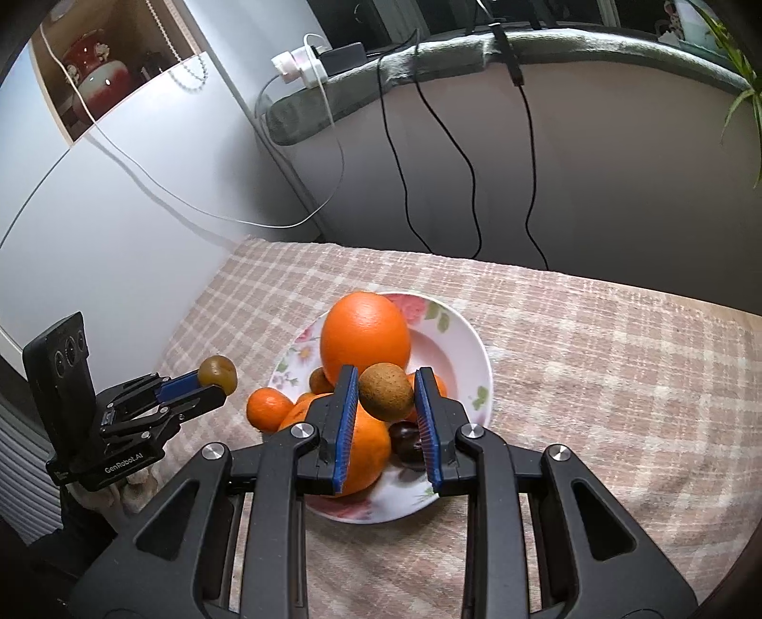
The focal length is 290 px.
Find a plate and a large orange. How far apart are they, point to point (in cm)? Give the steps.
Plate: at (469, 348), depth ≈ 19.1 cm
Large orange: at (365, 336), depth ≈ 18.6 cm
Difference across the image ≈ 7.0 cm
Depth difference = 19.1 − 18.6 = 0.5 cm
Total distance = √(difference across the image² + depth difference²) = √(7.0² + 0.5²) = 7.0 cm
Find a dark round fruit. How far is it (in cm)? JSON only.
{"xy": [405, 441], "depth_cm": 16.3}
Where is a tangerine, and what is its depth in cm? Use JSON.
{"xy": [268, 407], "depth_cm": 18.5}
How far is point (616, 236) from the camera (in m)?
0.27
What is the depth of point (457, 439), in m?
0.08
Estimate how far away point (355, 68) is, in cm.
30.5
